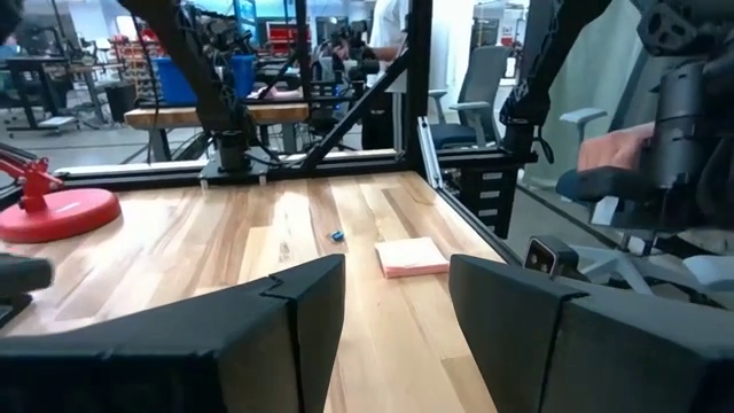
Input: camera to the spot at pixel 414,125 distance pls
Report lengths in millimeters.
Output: Depth: 750 mm.
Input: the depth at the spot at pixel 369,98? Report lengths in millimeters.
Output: I'd estimate 714 mm.
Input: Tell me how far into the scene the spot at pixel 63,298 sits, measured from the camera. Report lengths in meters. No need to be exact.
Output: 0.39 m from the camera.
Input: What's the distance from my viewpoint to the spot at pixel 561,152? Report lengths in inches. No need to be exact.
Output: 105 in from the camera.
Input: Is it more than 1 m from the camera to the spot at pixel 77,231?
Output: Nope.
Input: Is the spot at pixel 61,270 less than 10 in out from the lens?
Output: Nope.
